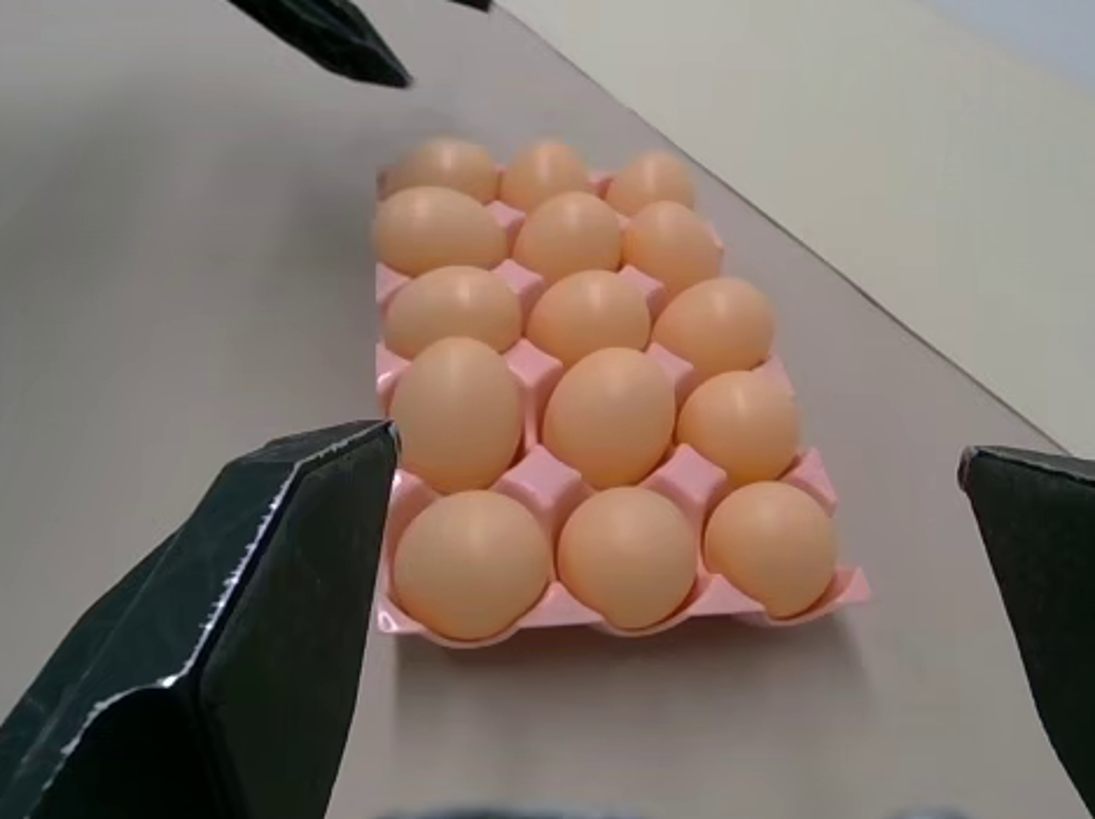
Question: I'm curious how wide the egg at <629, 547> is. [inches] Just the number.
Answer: 1.4

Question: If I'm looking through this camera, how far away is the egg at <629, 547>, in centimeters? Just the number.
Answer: 23.8

